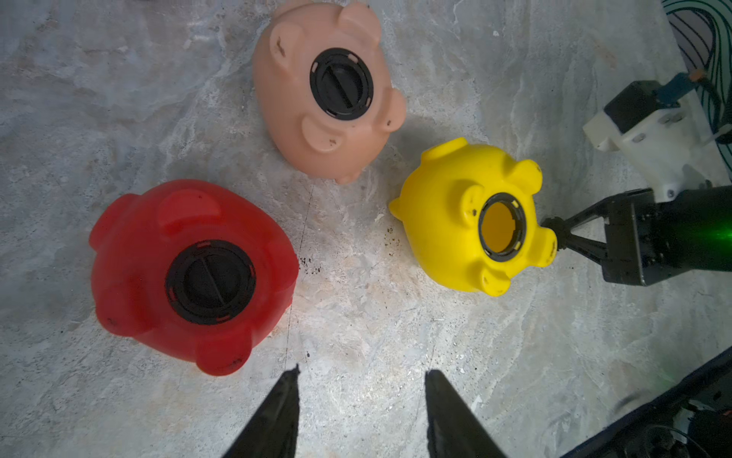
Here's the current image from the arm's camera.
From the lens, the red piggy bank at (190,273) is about 5.6 inches away.
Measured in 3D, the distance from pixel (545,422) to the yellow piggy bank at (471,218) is 10.0 inches.
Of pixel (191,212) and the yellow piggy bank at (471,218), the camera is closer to pixel (191,212).
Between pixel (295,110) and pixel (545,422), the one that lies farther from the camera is pixel (545,422).
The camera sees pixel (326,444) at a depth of 9.2 inches.
